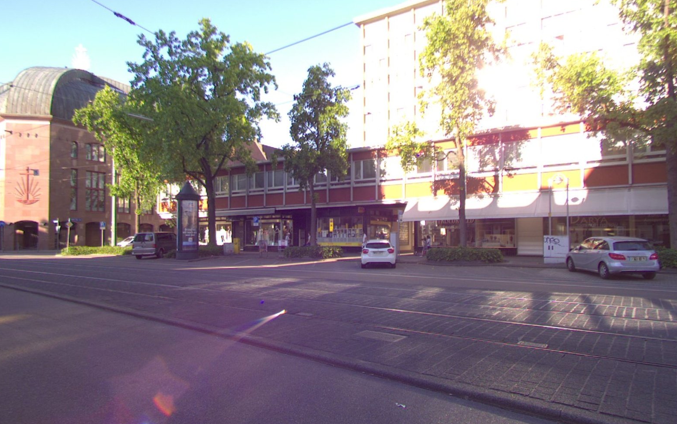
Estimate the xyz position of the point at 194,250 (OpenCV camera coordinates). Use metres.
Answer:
(-10.00, 2.64, 30.03)

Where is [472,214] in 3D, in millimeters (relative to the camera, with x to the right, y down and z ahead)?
(8465, 196, 27445)

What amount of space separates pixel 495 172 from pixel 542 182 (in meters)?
2.91

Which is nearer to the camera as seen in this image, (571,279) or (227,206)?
(571,279)

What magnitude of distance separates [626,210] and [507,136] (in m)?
7.86

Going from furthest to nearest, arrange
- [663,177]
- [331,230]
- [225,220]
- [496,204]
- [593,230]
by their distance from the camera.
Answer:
[225,220] > [331,230] > [593,230] > [496,204] > [663,177]

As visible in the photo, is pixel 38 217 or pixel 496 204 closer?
pixel 496 204

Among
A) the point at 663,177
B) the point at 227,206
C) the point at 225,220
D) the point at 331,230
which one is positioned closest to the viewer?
the point at 663,177

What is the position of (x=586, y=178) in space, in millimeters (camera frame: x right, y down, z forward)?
(14005, -1808, 24629)

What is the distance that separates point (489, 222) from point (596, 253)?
51.8 feet

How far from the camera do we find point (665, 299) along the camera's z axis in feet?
34.8

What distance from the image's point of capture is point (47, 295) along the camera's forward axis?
10.5 meters

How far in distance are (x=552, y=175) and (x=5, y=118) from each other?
6064cm

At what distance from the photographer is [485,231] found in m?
31.8

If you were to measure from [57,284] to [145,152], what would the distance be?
962 inches

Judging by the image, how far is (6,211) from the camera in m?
52.8

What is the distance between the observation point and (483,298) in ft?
31.3

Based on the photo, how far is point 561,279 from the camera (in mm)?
16958

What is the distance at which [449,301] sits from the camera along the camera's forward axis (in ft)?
30.4

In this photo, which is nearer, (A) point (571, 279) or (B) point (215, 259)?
(A) point (571, 279)

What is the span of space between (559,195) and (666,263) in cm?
826

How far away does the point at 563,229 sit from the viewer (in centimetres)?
2772

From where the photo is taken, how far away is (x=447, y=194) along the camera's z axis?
29.3 meters
